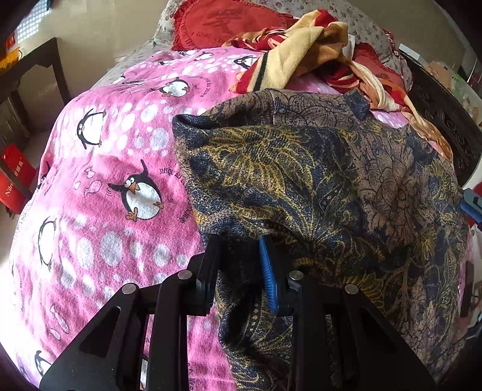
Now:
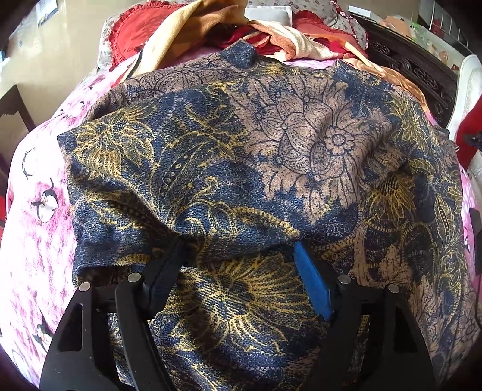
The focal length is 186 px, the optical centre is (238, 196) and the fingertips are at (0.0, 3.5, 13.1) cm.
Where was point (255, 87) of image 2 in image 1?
[364, 143]
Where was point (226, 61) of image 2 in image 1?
[349, 109]
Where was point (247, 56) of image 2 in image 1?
[363, 110]
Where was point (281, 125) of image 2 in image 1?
[380, 178]
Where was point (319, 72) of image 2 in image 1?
[396, 133]
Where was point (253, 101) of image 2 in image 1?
[363, 154]
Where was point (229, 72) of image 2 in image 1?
[354, 121]
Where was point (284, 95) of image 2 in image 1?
[381, 153]
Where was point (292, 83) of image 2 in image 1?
[384, 144]
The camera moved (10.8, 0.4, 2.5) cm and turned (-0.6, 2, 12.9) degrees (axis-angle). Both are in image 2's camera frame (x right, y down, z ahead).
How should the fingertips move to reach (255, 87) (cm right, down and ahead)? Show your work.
Same point in image 1: (364, 143)
Lens distortion: too large to triangulate
Estimated depth ≈ 13.9 cm
Right of the camera ≈ 1.5 cm
Down from the camera ≈ -9.4 cm
Offset = (right, down, depth) − fingertips = (1.5, -9.4, 13.9) − (0.0, 3.5, 13.1) = (1.5, -12.9, 0.8) cm
Between the fingers? no
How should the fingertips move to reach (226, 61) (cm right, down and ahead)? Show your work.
Same point in image 1: (349, 109)
Lens distortion: too large to triangulate
Estimated depth ≈ 14.5 cm
Right of the camera ≈ -1.2 cm
Down from the camera ≈ -13.1 cm
Offset = (right, down, depth) − fingertips = (-1.2, -13.1, 14.5) − (0.0, 3.5, 13.1) = (-1.2, -16.6, 1.4) cm
Between the fingers? no
